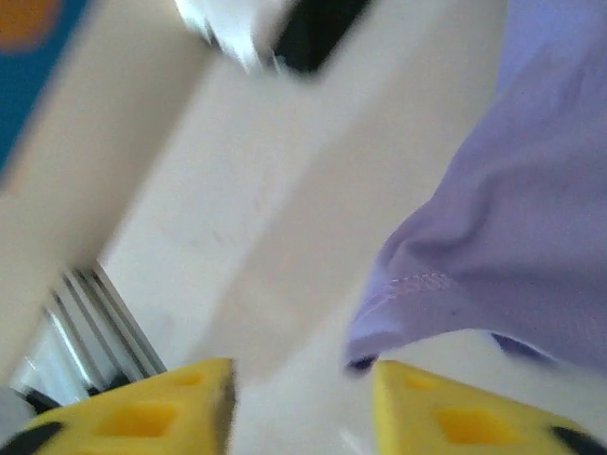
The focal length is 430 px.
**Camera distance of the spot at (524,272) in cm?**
25.5 centimetres

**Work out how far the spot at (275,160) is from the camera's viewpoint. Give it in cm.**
42.7 centimetres

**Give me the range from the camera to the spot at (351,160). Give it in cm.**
37.3 centimetres

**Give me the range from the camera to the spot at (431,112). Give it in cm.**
34.1 centimetres

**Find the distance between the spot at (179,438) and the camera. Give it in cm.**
6.1 centimetres

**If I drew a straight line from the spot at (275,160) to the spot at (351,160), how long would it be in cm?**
8.8 centimetres

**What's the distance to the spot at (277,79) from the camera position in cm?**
46.0 centimetres

